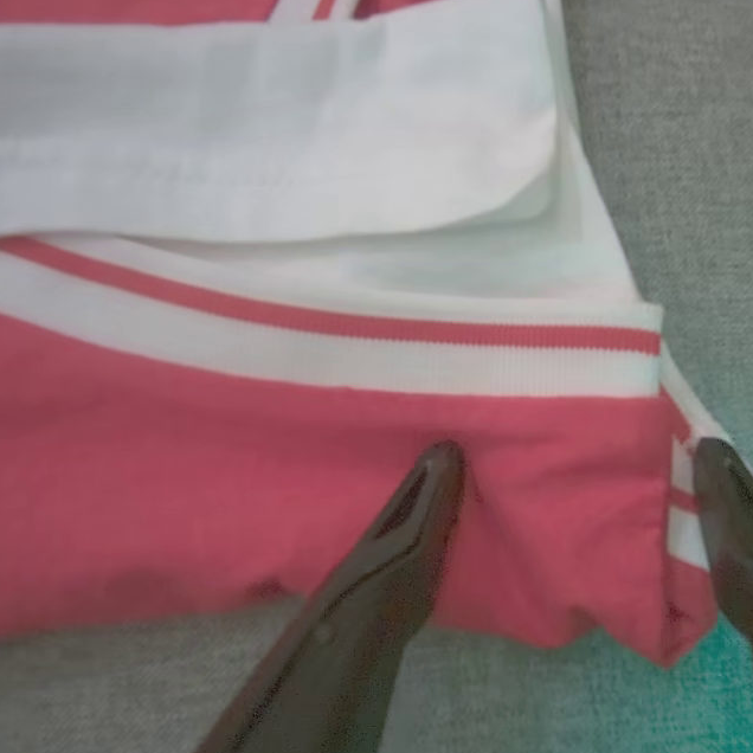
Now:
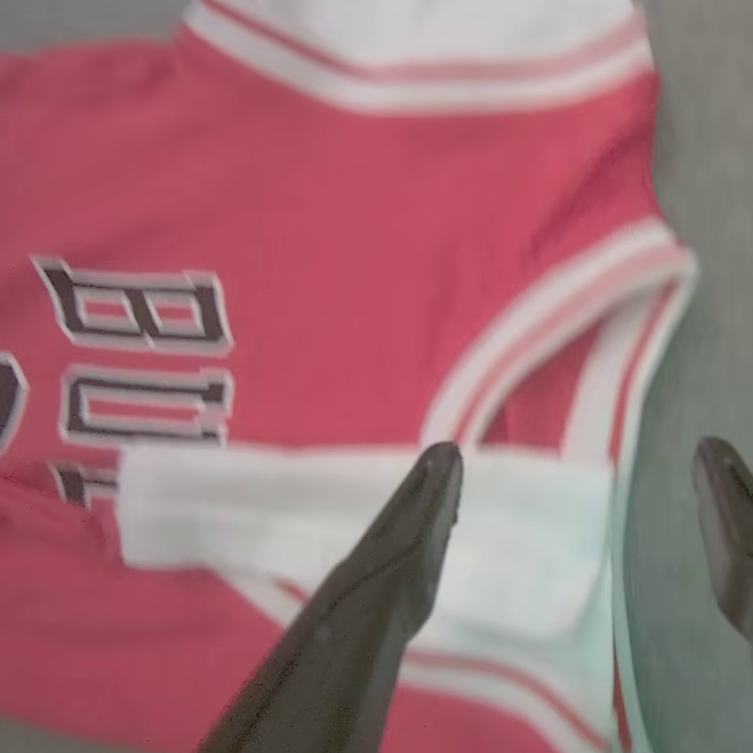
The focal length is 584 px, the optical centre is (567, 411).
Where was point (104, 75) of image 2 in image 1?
out of view
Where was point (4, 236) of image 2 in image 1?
out of view
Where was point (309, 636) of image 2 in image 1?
on the gripper
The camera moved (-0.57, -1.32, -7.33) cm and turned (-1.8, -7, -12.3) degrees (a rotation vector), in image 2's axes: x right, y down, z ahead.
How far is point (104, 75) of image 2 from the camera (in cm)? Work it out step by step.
Same point in image 1: out of view, so can't triangulate
Depth ~ 20.7 cm
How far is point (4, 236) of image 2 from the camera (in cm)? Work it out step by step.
Same point in image 1: out of view, so can't triangulate
Depth ~ 19.6 cm
